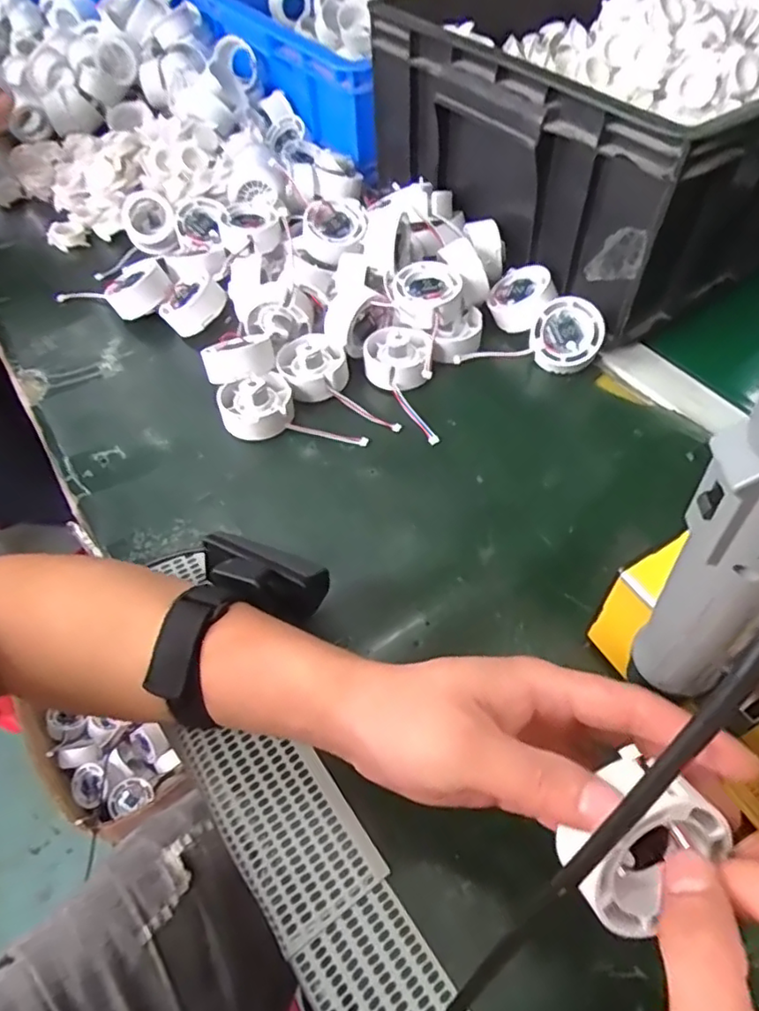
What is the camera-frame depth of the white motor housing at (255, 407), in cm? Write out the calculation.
Edge pixels: (217, 406), (293, 406)
Actual size parallel to the image plane ≈ 5.8 cm
Size in the image = 293 - 217 = 76 px
Focal length ≈ 610 px
Distance from the camera = focal length · actual size / size in the image = 610 · 5.8 / 76 = 46.6 cm
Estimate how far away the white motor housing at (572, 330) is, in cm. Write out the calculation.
Edge pixels: (567, 295), (567, 375)
Actual size parallel to the image plane ≈ 6.5 cm
Size in the image = 375 - 295 = 80 px
Distance from the camera = focal length · actual size / size in the image = 610 · 6.5 / 80 = 49.6 cm
